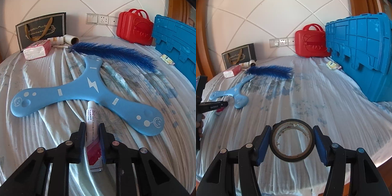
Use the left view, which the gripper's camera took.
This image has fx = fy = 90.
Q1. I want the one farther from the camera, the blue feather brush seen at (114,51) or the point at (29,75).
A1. The blue feather brush seen at (114,51)

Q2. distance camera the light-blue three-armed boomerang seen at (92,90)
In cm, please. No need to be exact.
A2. Roughly 16cm

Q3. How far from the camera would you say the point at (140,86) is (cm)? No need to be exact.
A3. Roughly 20cm

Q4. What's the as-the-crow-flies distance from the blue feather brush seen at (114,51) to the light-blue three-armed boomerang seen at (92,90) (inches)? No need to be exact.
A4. Roughly 8in

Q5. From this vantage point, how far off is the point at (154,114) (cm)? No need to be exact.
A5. Roughly 13cm

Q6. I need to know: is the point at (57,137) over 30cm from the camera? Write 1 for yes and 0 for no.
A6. 0

